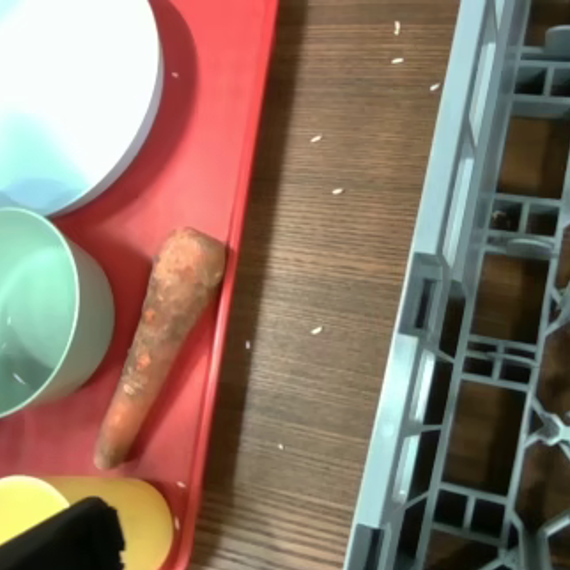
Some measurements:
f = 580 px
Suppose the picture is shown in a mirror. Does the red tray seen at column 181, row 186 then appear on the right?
Yes
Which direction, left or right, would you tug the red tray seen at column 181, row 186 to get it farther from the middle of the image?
Left
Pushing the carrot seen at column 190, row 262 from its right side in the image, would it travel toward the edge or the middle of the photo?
The edge
